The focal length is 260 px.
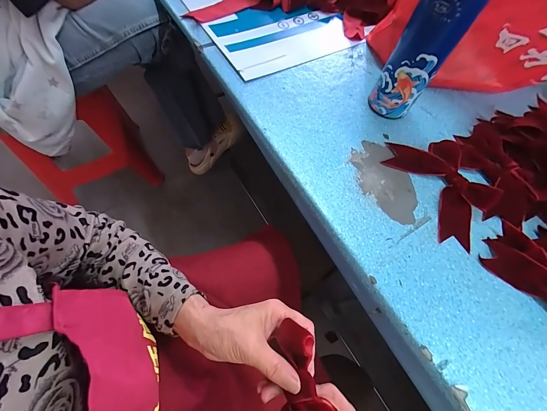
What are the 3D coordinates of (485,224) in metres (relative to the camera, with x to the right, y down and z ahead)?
(0.273, 0.024, 0.340)

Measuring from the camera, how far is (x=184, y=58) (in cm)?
75.8

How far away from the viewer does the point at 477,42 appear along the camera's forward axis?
0.389 metres

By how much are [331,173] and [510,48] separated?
32.9cm

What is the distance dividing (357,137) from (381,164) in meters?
0.053

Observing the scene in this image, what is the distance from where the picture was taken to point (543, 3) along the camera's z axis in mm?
326

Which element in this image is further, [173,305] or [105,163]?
[105,163]

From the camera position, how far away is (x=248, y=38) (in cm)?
45.7

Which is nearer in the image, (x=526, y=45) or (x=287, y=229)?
(x=526, y=45)

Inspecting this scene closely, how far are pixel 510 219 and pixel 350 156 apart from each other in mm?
210

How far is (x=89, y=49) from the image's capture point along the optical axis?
0.501m

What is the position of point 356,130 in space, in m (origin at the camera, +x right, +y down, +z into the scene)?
(0.122, -0.110, 0.388)

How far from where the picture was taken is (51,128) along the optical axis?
1.822ft

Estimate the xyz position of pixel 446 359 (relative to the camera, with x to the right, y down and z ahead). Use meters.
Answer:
(0.175, 0.156, 0.268)

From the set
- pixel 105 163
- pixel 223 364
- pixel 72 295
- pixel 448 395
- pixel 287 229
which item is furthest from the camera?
pixel 287 229

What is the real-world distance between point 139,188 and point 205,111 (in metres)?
0.458

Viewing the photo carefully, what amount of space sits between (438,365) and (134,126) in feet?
3.970

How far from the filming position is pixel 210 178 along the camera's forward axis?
1.244m

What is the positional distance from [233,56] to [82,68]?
33.3cm

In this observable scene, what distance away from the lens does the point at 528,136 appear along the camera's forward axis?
36.4 centimetres

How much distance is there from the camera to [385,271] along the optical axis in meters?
0.301

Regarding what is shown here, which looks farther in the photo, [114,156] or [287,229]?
[287,229]

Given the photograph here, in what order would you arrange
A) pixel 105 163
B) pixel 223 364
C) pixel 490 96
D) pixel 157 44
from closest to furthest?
pixel 223 364, pixel 490 96, pixel 157 44, pixel 105 163
